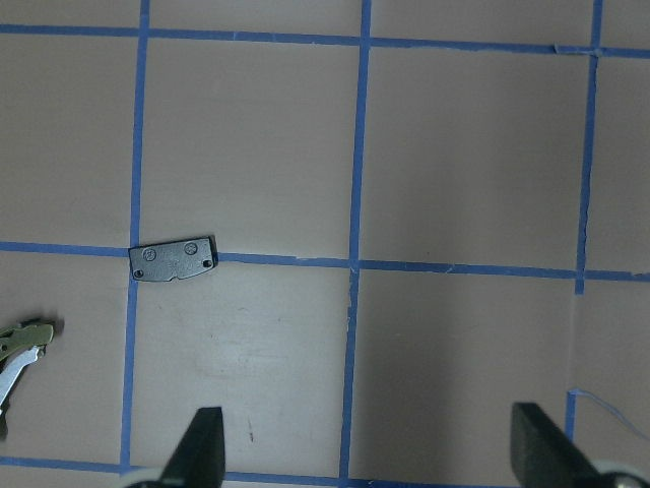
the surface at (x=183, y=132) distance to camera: 511 mm
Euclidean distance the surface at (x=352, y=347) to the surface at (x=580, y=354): 245 mm
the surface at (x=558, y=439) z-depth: 121 mm
